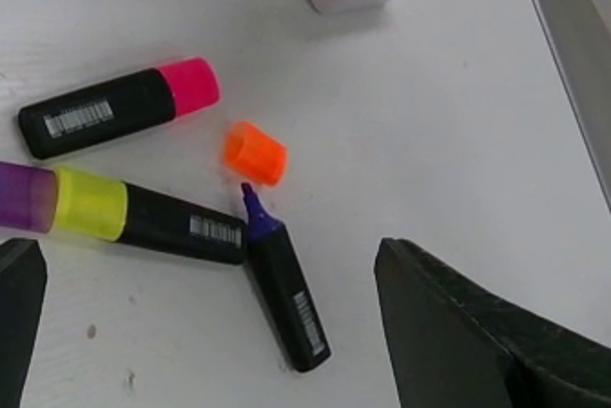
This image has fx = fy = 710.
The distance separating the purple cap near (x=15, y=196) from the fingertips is 14.8 cm.
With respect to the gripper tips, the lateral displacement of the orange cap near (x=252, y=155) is 1.5 cm right.
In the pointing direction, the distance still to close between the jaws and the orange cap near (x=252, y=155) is 15.8 cm.
